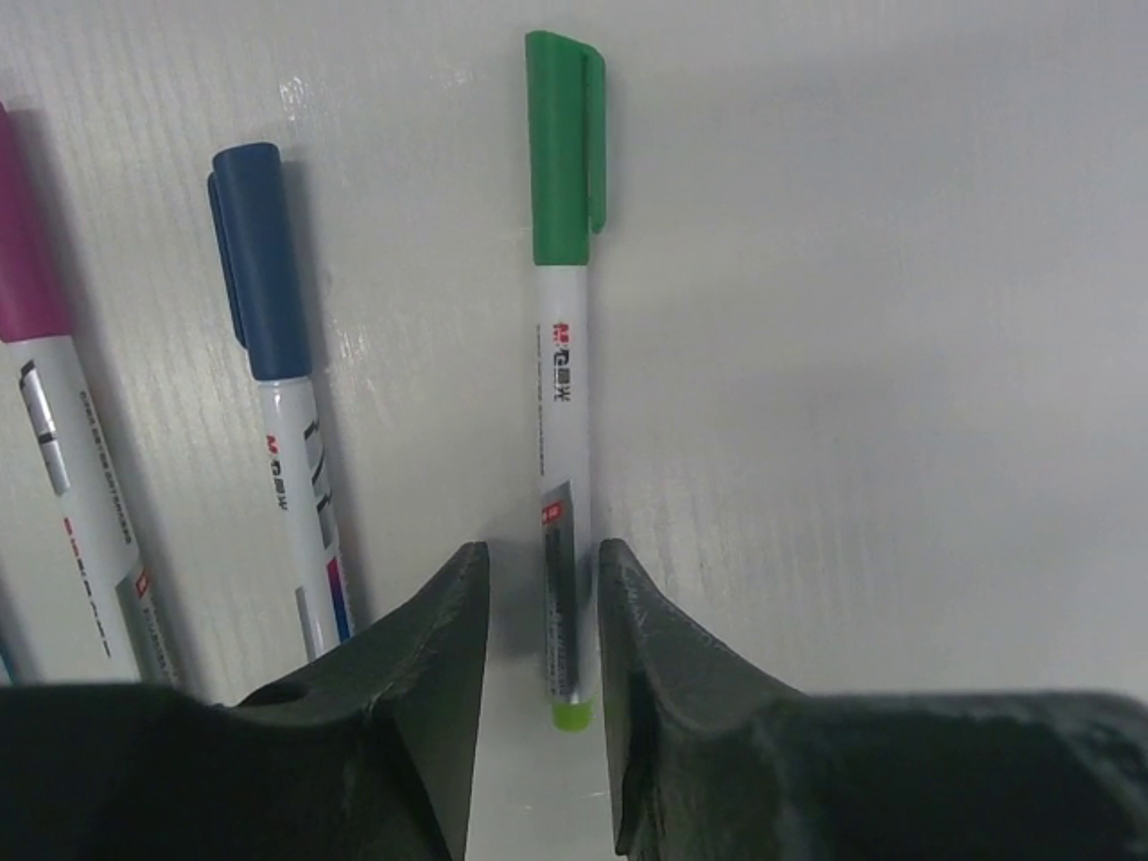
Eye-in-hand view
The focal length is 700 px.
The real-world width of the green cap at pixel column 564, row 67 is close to 14 millimeters.
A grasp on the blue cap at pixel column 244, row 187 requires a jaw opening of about 13 millimeters.
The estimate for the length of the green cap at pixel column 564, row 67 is 40 millimeters.
